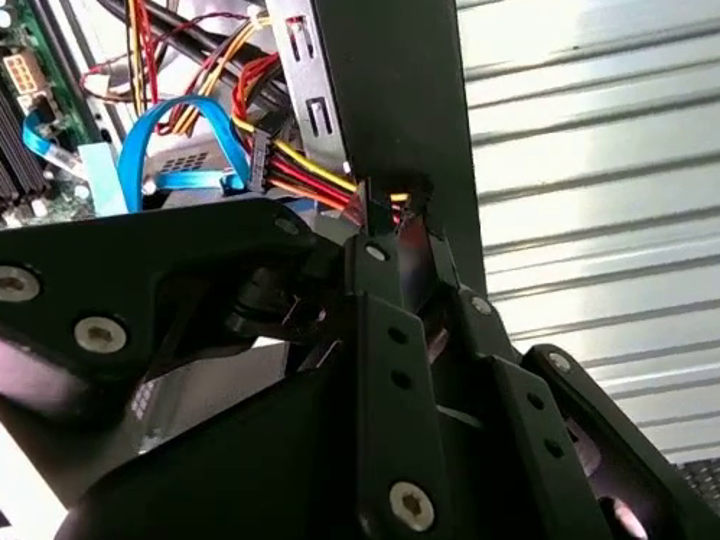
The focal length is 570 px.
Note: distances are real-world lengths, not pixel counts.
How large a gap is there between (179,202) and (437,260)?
168 millimetres

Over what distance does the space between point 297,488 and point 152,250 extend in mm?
43

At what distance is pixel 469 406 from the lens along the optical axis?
3.95 inches

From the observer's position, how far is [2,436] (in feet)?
0.220

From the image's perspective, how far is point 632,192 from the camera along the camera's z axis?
14.89 inches

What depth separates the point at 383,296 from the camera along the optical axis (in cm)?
11.2

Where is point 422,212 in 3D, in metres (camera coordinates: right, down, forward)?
(0.017, -0.016, 0.161)

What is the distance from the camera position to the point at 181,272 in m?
0.089

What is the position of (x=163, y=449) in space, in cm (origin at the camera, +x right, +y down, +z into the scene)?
(-2.3, 2.1, 6.7)

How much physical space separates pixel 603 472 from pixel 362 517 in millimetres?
63

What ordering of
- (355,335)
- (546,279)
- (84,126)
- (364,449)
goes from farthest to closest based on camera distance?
(546,279), (84,126), (355,335), (364,449)

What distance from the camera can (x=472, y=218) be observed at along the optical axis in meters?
0.183

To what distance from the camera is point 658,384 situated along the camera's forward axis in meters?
0.467

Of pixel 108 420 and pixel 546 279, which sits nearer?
pixel 108 420

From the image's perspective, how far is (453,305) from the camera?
0.126 m

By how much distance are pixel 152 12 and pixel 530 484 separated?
25.7 cm

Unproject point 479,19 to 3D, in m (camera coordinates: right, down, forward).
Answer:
(0.066, -0.139, 0.316)

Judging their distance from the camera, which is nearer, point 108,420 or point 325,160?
point 108,420

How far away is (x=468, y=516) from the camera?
0.077 metres

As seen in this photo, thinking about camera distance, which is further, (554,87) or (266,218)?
(554,87)

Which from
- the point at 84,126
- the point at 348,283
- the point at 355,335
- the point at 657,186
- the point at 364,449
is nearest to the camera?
the point at 364,449

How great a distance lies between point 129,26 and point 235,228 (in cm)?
18.3
